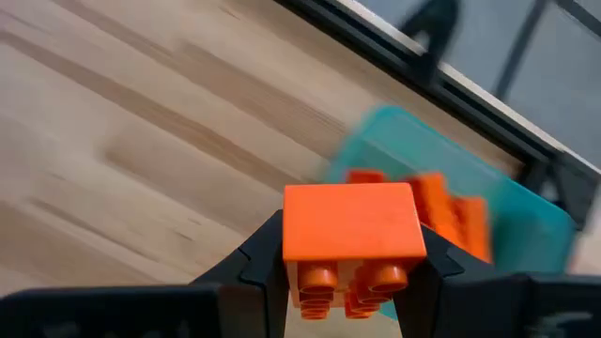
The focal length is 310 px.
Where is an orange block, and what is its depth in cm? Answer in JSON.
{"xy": [353, 249], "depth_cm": 6.9}
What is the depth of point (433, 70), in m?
0.27
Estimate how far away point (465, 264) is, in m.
0.07
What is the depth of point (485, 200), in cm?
27.3
